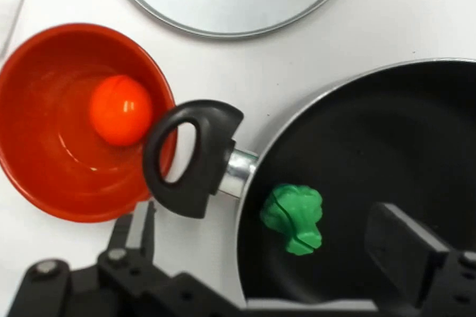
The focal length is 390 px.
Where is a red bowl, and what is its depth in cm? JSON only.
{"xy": [42, 139], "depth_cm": 37.0}
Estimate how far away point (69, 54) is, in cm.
33.8
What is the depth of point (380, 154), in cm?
33.8
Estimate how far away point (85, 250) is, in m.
0.400
